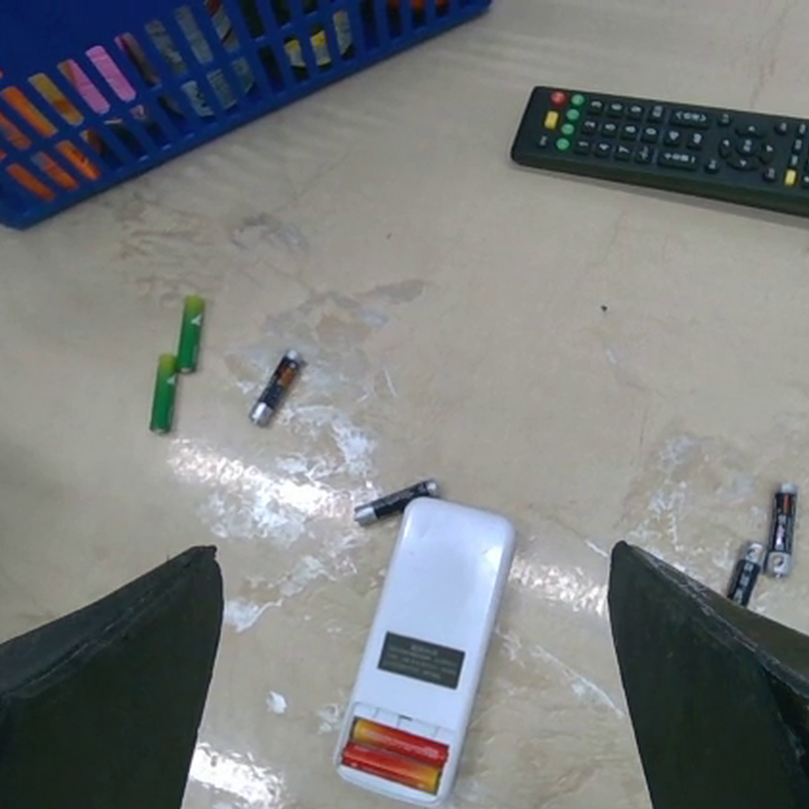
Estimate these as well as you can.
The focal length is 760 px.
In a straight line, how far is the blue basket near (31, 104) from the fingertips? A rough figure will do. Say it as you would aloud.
Thirty-six centimetres
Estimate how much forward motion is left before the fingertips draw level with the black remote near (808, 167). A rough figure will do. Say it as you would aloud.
Twenty-seven centimetres
